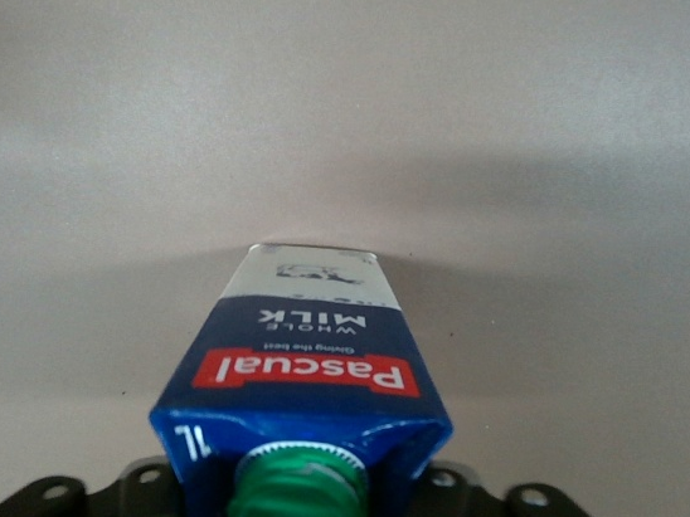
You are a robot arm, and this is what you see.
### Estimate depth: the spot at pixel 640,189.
0.286 m

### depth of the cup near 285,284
No cup in view, so I can't say.

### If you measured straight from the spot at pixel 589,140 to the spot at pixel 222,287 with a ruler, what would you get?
0.232 m

